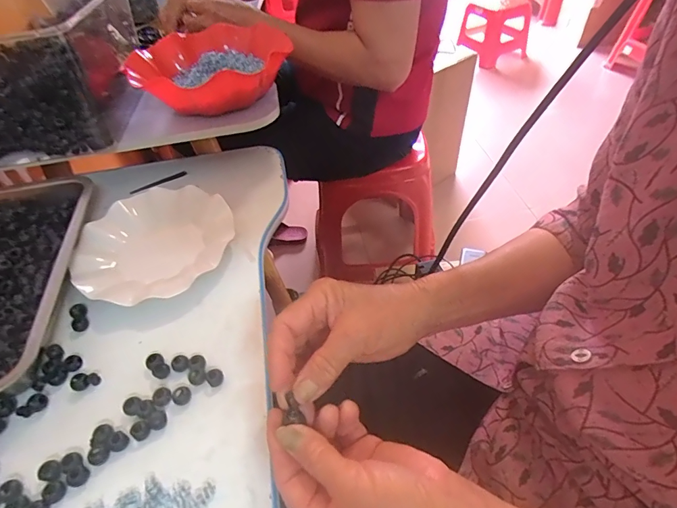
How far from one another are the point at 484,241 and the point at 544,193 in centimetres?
104.7

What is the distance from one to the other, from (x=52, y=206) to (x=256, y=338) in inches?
13.59

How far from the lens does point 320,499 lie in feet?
0.838

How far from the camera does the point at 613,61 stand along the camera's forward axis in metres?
2.099

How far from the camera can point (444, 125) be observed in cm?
126.2

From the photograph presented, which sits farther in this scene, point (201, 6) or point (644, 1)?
point (644, 1)

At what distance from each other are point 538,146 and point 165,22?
2062 millimetres

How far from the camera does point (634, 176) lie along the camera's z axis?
0.267 metres

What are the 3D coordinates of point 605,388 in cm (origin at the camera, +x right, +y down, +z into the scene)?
(18.2, 9.2, 27.5)

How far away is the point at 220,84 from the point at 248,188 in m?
0.134

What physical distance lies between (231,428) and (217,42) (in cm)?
60.0

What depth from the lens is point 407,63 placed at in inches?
26.08

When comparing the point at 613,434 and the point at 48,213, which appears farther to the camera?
the point at 48,213

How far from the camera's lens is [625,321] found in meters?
0.287

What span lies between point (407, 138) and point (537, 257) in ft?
1.996

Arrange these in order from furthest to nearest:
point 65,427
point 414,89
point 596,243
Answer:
point 414,89, point 65,427, point 596,243

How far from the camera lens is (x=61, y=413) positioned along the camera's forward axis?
0.357 m

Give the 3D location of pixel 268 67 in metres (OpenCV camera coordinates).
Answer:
(-0.093, -0.247, 0.535)

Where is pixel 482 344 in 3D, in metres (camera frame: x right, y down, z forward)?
(0.152, 0.096, 0.426)

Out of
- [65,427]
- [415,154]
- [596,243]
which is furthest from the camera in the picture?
[415,154]

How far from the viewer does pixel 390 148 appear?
0.900m

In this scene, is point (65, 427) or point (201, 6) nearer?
point (65, 427)

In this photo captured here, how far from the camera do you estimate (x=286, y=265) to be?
1.302 meters
